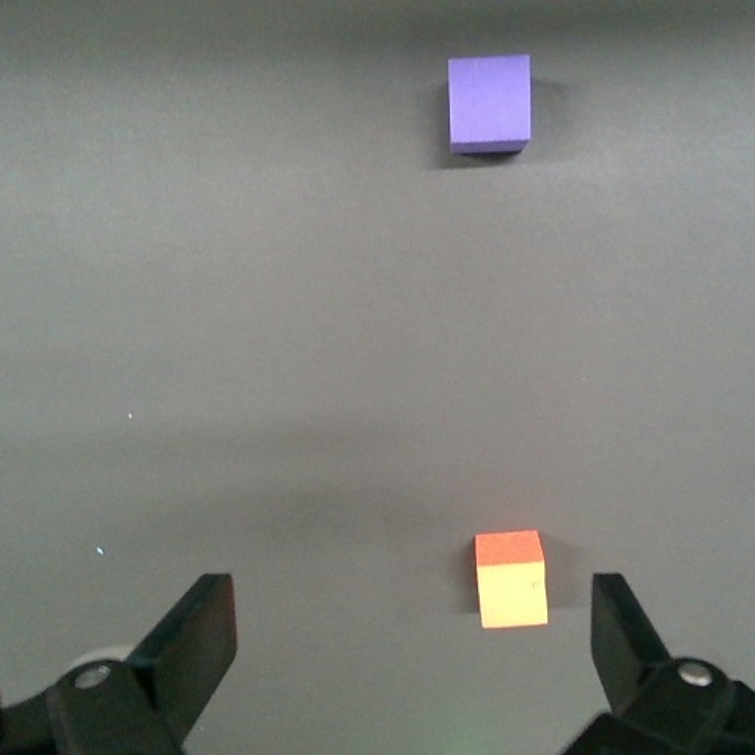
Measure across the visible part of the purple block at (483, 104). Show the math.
Actual size: about 5.9 cm
Opposite edges: (450, 106), (529, 103)
Apparent size = sqrt((529 - 450)^2 + (106 - 103)^2) = 79 px
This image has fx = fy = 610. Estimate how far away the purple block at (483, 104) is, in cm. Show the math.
Distance from the camera = focal length * actual size / apparent size = 610 * 5.9 / 79 = 45.6 cm
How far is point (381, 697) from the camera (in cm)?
63.8
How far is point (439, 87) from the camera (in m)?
0.509
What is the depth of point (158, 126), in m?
0.524
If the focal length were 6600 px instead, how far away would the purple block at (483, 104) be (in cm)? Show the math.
Distance from the camera = focal length * actual size / apparent size = 6600 * 5.9 / 79 = 492.9 cm
